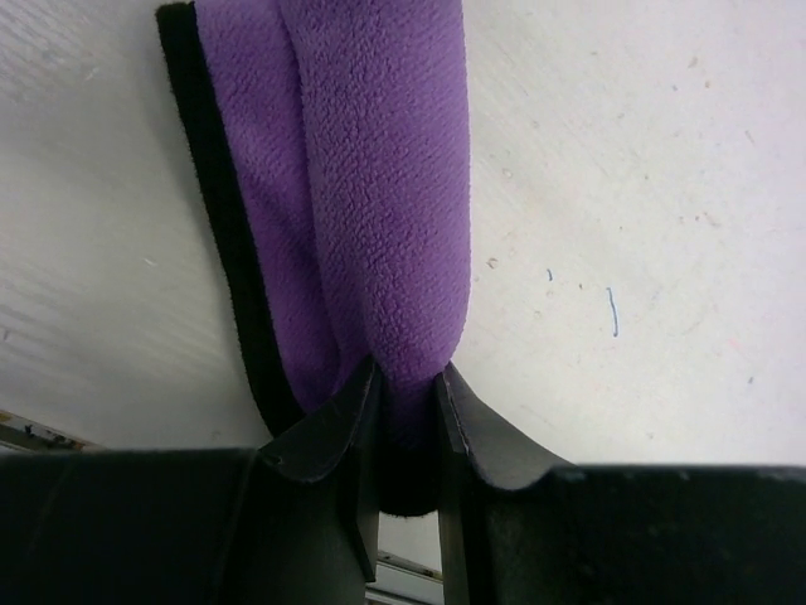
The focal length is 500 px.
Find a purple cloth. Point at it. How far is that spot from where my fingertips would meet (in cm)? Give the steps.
Where the fingertips would meet: at (408, 370), depth ≈ 14.9 cm
Purple cloth: at (343, 93), depth ≈ 11.3 cm
Ahead = object depth - fingertip depth = 11.3 - 14.9 = -3.6 cm
Right of the fingertips ≈ -1.5 cm
Down from the fingertips ≈ -6.8 cm
Straight-line distance = sqrt(ahead^2 + right^2 + down^2) = sqrt((-3.6)^2 + (-1.5)^2 + (-6.8)^2) = 7.8 cm
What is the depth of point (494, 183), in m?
0.192
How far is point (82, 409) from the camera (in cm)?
13.2
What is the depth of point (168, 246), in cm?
13.9
